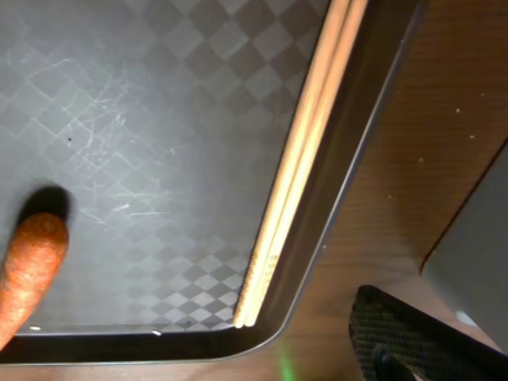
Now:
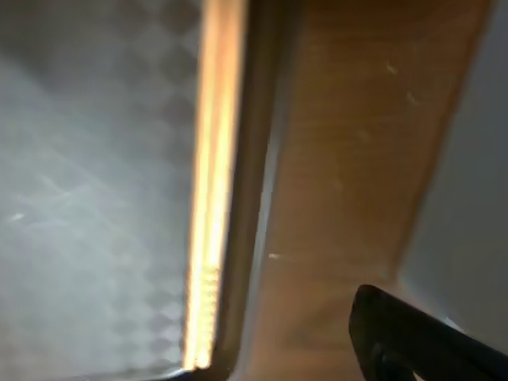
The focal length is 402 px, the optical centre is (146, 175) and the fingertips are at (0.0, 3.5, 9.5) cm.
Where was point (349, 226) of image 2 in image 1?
[393, 228]
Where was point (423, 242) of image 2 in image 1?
[454, 247]
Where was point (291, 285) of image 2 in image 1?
[333, 270]
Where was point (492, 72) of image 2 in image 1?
out of view
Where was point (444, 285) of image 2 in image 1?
[465, 284]
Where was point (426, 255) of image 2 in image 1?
[451, 258]
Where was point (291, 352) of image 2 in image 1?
[320, 318]
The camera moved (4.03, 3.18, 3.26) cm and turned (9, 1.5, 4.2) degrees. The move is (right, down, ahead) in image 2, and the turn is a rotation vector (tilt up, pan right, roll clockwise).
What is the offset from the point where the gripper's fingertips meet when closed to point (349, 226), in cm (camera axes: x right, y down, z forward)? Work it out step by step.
Same point in image 1: (393, 228)
Lens distortion: small
Corrected for the turn = (393, 228) rotated by (-9, -1.5, -4.2) degrees = (391, 274)
Shift in y = 274 - 226 = 48 px
Pixels from centre = 274 - 175 = 99 px
Depth = (focal length × move down - pixels from centre × move ahead) / shift = (402 × 3.18 - 99 × 3.26) / 48 = (1278.36 - 322.74) / 48 = 955.62 / 48 = 19.9 cm
Right of the camera = (x - centre x) × depth / focal length = (349 - 146) × 19.9 / 402 = 10.0 cm
Down from the camera = (y - centre y) × depth / focal length = (226 - 175) × 19.9 / 402 = 2.5 cm
From the fingertips = (right, down, depth) - fingertips = (10.0, 2.5, 19.9) - (0.0, 3.5, 9.5) = (10.0, -1.0, 10.4) cm
Would closing now pinch that exact spot? no
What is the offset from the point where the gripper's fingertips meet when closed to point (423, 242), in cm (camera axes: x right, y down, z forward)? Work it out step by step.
Same point in image 1: (454, 247)
Lens distortion: small
Corrected for the turn = (454, 247) rotated by (-9, -1.5, -4.2) degrees = (455, 289)
Shift in y = 289 - 242 = 47 px
Pixels from centre = 289 - 175 = 114 px
Depth = (focal length × move down - pixels from centre × move ahead) / shift = (402 × 3.18 - 114 × 3.26) / 47 = (1278.36 - 371.64) / 47 = 906.72 / 47 = 19.3 cm
Right of the camera ≈ 13.5 cm
Down from the camera ≈ 3.2 cm
From the fingertips = (right, down, depth) - fingertips = (13.5, 3.2, 19.3) - (0.0, 3.5, 9.5) = (13.5, -0.3, 9.8) cm
Would closing now pinch that exact spot? no
